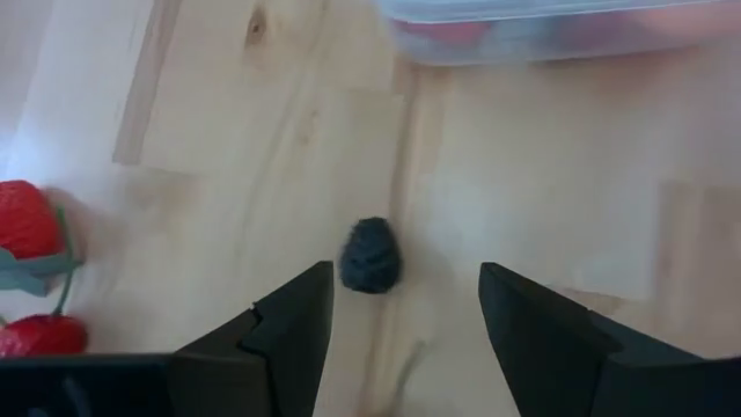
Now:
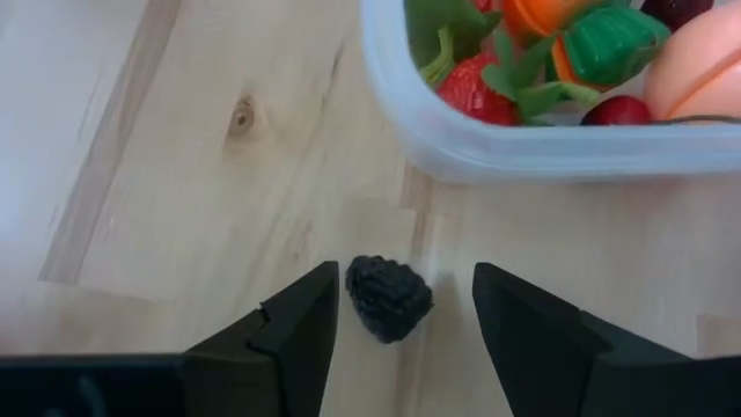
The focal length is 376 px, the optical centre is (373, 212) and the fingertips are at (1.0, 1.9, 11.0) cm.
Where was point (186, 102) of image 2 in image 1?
[210, 16]
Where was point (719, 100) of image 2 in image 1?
out of view
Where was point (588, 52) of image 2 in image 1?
out of view
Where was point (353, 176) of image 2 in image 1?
[350, 70]
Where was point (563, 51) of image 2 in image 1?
out of view
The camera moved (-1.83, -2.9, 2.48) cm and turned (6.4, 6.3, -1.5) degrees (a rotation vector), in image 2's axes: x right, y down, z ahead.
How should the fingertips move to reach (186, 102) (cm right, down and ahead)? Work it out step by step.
In image 1: (210, 16)
Lens distortion: small
With the camera's turn undone = (210, 16) rotated by (-6.4, -6.3, 1.5) degrees = (173, 53)
Shift in y = 53 - 102 = -49 px
Pixels from centre = 53 - 212 = -159 px
Depth = (focal length × move down - pixels from centre × move ahead) / shift = (376 × (-2.9) - (-159) × 2.48) / (-49) = (-1090.4 - (-394.32)) / (-49) = -696.08 / (-49) = 14.2 cm
Right of the camera = (x - centre x) × depth / focal length = (186 - 373) × 14.2 / 376 = -7.1 cm
Down from the camera = (y - centre y) × depth / focal length = (102 - 212) × 14.2 / 376 = -4.2 cm
From the fingertips = (right, down, depth) - fingertips = (-7.1, -4.2, 14.2) - (1.0, 1.9, 11.0) = (-8.1, -6.1, 3.2) cm
Would the fingertips close on that exact spot? no
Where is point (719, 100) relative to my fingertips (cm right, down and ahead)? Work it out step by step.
In image 1: out of view, so can't triangulate
Depth by eye ≈ 10.7 cm
Right of the camera ≈ 10.0 cm
Down from the camera ≈ -3.2 cm
From the fingertips = (right, down, depth) - fingertips = (10.0, -3.2, 10.7) - (1.0, 1.9, 11.0) = (9.0, -5.1, -0.3) cm
Would the fingertips close on that exact spot? no
